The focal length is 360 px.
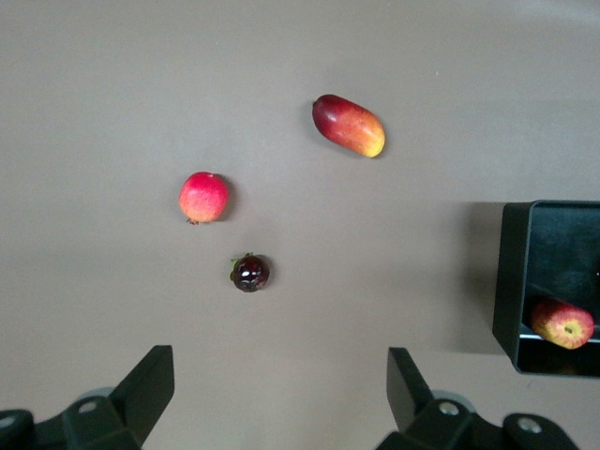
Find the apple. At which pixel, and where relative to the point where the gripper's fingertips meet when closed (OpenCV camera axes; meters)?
(562, 323), offset (0.380, 0.073, 0.348)

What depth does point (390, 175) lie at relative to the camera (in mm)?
580

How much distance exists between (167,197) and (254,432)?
0.457 meters

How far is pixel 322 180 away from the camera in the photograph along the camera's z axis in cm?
59.3

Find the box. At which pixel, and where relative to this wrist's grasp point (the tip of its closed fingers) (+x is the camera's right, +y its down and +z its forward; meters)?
[511, 272], offset (0.314, 0.001, 0.362)

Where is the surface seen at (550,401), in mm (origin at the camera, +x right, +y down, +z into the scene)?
(413, 288, 600)

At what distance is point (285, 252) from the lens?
61.7 centimetres

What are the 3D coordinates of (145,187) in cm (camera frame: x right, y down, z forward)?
(-27.3, -7.1, 62.8)

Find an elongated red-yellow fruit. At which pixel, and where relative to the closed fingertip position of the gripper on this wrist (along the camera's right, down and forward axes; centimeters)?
(349,125), offset (7.7, -21.2, 36.0)

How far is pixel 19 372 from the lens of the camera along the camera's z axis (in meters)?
0.704

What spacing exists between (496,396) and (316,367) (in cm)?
30.7

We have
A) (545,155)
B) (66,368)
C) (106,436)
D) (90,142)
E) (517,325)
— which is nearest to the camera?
(106,436)

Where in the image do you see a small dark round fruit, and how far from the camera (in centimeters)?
(250, 272), 58.0 centimeters

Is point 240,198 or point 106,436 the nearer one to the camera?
point 106,436

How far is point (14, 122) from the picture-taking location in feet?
2.096

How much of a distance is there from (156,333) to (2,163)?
41.3 cm

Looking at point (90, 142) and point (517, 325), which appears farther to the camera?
point (90, 142)

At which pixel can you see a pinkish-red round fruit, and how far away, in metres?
(203, 196), 0.551 metres

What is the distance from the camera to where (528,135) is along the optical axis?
549mm

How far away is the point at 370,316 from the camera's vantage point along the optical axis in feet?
2.014

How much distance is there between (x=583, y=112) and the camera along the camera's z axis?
536 mm

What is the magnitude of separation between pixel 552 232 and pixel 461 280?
15.6cm
